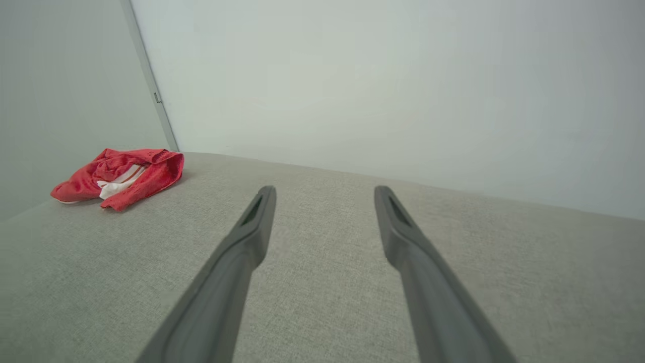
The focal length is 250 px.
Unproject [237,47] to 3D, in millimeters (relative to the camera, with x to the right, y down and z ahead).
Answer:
(-237, -370, 685)

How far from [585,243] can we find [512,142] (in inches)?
11.24

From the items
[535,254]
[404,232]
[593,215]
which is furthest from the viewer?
[593,215]

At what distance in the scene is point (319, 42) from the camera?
22.97 inches

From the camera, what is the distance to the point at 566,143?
0.462 metres

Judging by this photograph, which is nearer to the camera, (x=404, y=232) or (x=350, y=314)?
(x=404, y=232)

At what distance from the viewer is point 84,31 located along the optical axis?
671 millimetres

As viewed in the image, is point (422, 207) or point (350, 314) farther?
point (422, 207)

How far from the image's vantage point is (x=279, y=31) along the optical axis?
61.3 cm

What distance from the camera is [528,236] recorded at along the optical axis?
11.42 inches

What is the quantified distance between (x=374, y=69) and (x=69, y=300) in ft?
2.050

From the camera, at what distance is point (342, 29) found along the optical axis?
0.550 m

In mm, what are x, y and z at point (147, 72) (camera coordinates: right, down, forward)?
(-619, -379, 856)

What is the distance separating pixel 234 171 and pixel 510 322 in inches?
18.50

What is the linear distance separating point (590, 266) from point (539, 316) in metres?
0.111

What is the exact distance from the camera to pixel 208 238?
1.006 feet

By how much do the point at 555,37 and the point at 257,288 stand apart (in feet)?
2.026

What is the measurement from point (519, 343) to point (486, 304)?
1.41 inches

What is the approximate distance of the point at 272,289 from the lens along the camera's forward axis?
0.237 m

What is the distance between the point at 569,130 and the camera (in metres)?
0.453

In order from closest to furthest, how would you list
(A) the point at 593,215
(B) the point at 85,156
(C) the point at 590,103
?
(A) the point at 593,215 < (C) the point at 590,103 < (B) the point at 85,156

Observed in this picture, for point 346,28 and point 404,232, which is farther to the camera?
point 346,28

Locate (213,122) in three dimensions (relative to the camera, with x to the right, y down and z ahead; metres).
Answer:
(-0.376, -0.196, 0.852)
